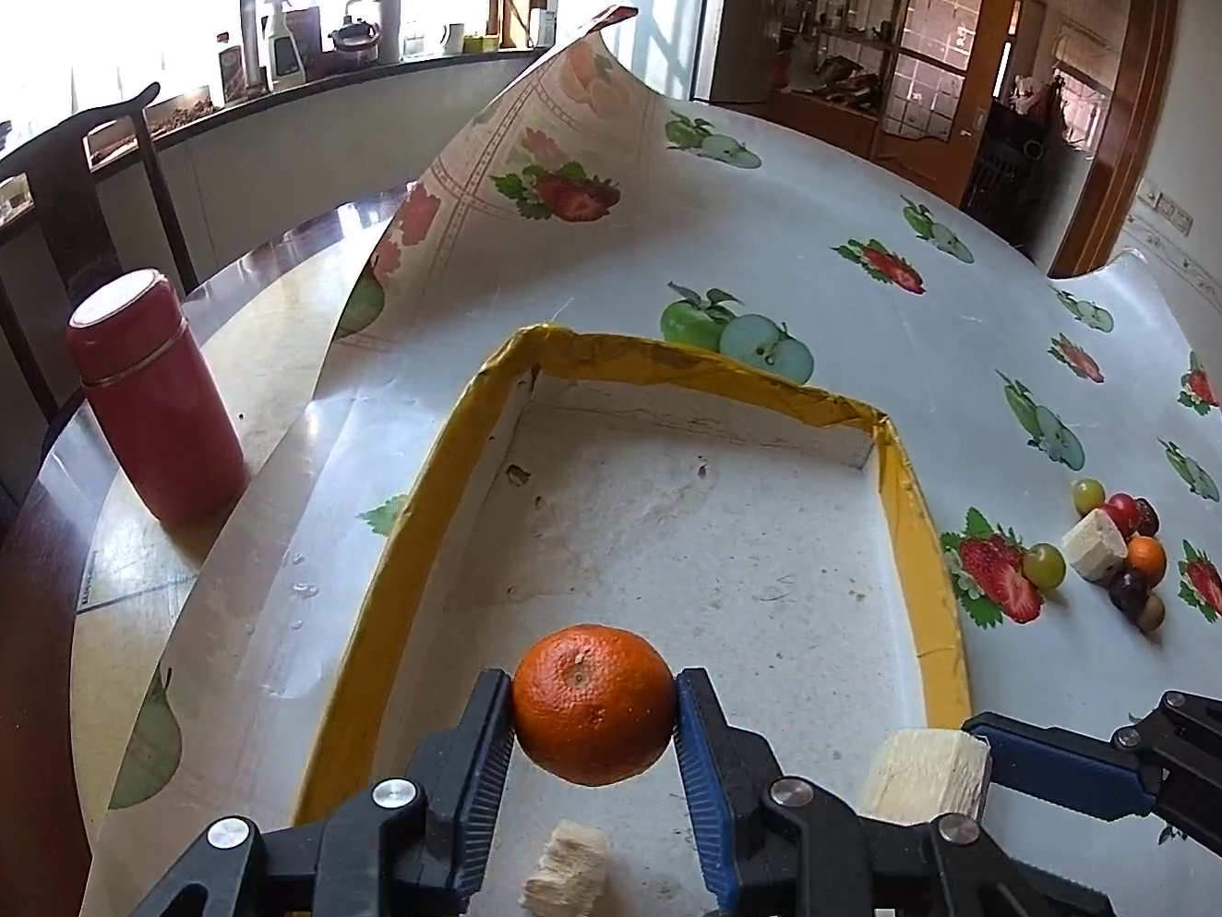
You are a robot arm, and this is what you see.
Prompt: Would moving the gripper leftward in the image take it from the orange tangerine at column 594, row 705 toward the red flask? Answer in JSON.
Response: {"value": "yes"}

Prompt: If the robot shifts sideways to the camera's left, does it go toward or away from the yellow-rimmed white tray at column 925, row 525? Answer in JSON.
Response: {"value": "away from"}

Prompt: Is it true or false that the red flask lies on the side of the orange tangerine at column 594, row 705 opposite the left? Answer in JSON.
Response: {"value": "false"}

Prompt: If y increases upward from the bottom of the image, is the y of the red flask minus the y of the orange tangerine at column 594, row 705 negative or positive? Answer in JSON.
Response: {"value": "positive"}

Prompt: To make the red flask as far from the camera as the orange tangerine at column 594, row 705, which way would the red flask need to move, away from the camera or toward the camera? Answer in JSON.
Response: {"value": "toward the camera"}

